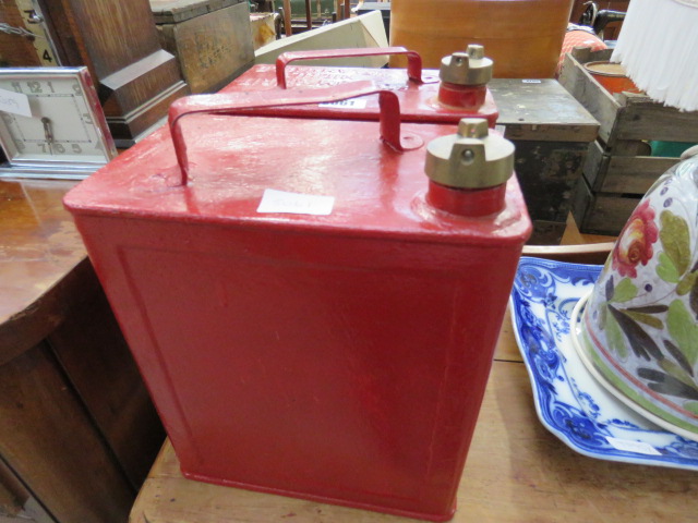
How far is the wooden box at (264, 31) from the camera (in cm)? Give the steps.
Edge pixels: (257, 13), (257, 49)
Physical size ≈ 14.7 cm
Size in pixels = 49 - 13 = 36 px
Focal length ≈ 470 px
Depth = focal length · physical size / size in pixels = 470 · 14.7 / 36 = 191.9 cm
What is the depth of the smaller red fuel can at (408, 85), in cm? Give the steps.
Edge pixels: (220, 90), (494, 103)
Physical size ≈ 33.1 cm
Size in pixels = √((494 - 220)² + (103 - 90)²) = 274 px
Depth = focal length · physical size / size in pixels = 470 · 33.1 / 274 = 56.8 cm
